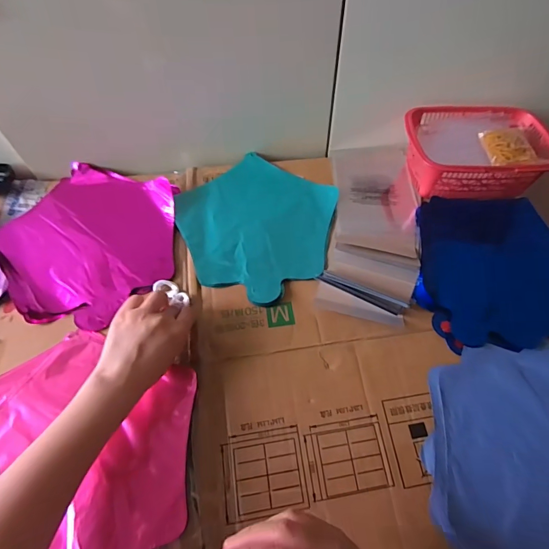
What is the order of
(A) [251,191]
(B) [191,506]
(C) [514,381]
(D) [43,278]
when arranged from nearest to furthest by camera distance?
(B) [191,506] → (C) [514,381] → (D) [43,278] → (A) [251,191]

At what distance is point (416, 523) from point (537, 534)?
0.126 meters

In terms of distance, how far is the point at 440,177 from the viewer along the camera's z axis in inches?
20.41

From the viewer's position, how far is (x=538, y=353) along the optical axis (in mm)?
421

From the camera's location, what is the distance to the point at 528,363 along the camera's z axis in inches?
16.31

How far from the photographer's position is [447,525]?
33.6cm

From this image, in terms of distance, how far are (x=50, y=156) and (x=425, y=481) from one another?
663 mm

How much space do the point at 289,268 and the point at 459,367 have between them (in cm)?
24.6

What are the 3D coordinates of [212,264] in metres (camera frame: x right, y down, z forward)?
(-0.080, -0.011, 0.502)

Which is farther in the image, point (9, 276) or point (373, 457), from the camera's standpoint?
point (9, 276)

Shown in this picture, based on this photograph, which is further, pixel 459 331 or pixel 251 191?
pixel 251 191

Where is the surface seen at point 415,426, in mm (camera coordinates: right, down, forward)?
(159, 171, 387)

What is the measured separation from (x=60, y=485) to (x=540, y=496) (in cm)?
46.3

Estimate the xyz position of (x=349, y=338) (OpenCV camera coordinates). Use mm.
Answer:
(93, 80, 439)

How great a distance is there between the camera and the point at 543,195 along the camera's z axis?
129.7 cm

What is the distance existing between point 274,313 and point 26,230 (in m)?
0.367

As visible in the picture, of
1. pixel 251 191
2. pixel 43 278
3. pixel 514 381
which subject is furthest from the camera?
pixel 251 191

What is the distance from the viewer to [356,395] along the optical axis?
403mm

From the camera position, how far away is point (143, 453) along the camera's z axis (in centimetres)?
38.4

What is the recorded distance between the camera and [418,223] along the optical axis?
0.532 m

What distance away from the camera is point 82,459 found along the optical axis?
1.061 ft

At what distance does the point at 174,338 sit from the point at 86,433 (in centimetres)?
11.2

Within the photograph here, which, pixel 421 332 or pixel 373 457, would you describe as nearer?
pixel 373 457
